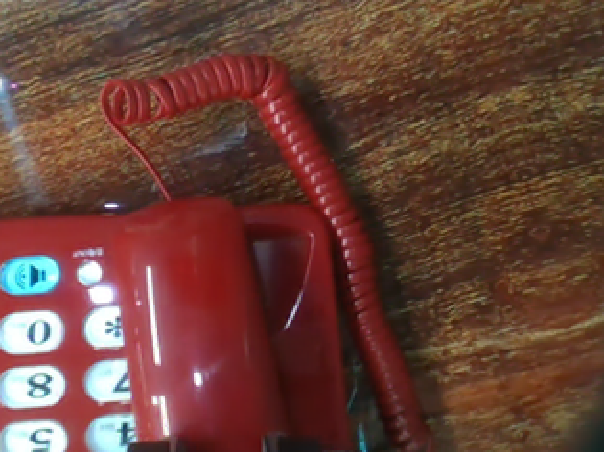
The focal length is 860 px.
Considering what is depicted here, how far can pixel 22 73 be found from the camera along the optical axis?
31.7 centimetres

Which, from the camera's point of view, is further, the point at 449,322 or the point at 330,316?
the point at 449,322

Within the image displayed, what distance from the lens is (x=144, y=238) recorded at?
0.284 metres

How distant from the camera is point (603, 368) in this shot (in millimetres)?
341

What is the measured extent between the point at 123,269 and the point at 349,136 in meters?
0.100

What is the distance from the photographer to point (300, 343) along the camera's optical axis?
11.85 inches

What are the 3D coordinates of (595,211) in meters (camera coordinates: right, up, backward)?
(0.109, 0.005, -0.334)

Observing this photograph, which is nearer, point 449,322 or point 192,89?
point 192,89

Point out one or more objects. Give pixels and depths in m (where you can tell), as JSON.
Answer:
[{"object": "slim red handset", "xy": [194, 307], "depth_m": 0.272}, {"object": "coiled red cord", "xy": [355, 267]}]

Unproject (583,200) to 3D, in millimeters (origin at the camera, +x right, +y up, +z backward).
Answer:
(105, 10, -333)

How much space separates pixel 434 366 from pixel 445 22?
0.131 metres

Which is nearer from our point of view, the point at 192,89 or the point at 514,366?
the point at 192,89

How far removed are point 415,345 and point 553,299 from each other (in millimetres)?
55

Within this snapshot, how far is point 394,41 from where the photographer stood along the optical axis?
323mm

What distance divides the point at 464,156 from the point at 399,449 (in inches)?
4.47

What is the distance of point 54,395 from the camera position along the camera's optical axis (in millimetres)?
293

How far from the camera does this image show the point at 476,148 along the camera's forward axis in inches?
12.96

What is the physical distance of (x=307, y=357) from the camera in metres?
0.301
